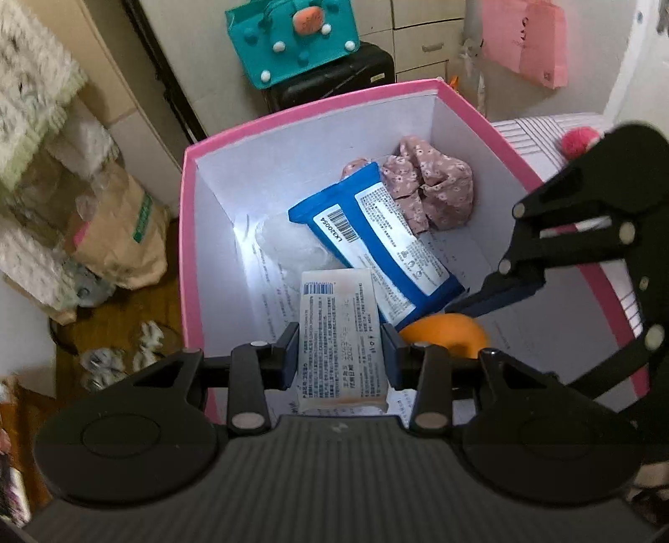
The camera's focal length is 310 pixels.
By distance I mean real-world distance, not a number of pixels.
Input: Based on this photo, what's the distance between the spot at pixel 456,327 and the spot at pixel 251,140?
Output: approx. 18.4 cm
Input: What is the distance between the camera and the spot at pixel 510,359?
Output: approx. 8.7 cm
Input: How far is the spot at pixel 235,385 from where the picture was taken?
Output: approx. 7.7 cm
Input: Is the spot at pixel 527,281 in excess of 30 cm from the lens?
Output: no
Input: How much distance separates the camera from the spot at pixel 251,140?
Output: approx. 21.2 cm
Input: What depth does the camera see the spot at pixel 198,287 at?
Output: approx. 15.9 cm
